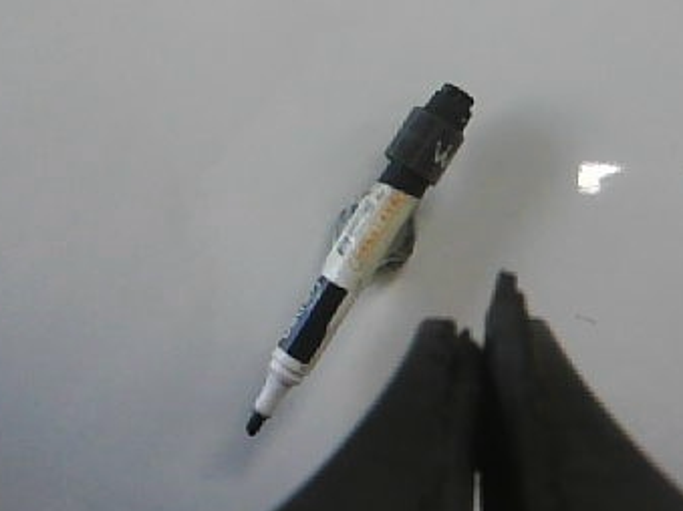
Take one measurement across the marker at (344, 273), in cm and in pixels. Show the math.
Actual size ~ 13.9 cm
Endpoints: (246, 430), (460, 89)
Apparent size = sqrt((460 - 246)**2 + (430 - 89)**2) = 403 px
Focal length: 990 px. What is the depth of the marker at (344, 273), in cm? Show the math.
Depth = focal length * actual size / apparent size = 990 * 13.9 / 403 = 34.1 cm
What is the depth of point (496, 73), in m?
0.372
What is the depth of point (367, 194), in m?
0.349
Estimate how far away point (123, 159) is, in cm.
36.9
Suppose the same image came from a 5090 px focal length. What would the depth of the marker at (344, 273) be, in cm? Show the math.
Depth = focal length * actual size / apparent size = 5090 * 13.9 / 403 = 175.6 cm
